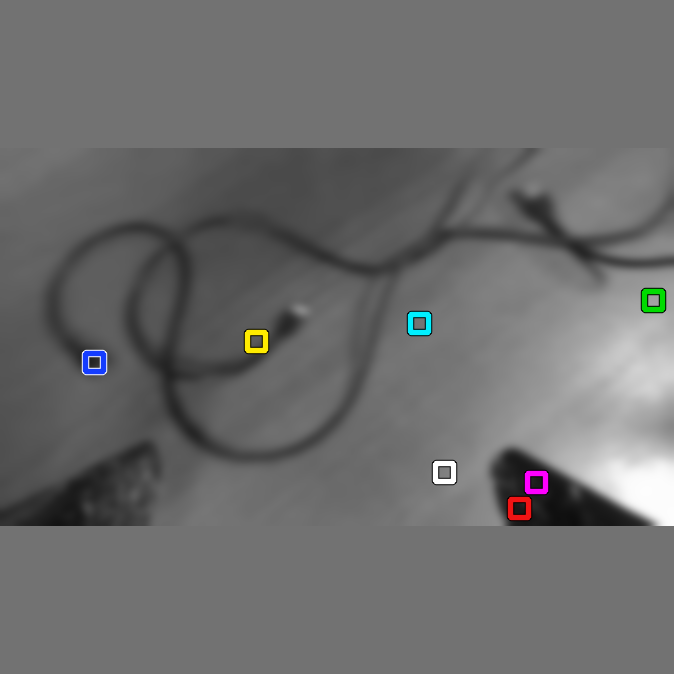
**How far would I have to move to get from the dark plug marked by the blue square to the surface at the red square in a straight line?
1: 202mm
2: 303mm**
2

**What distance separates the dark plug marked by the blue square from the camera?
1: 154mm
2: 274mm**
2

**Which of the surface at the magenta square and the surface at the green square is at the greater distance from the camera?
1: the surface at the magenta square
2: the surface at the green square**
2

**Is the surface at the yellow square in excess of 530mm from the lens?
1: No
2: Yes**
1

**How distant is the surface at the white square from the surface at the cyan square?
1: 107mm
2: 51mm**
1

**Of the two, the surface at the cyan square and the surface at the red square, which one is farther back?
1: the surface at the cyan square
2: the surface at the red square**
1

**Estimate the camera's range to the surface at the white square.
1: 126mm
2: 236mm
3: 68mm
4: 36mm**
2

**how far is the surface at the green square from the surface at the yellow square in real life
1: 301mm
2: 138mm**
1

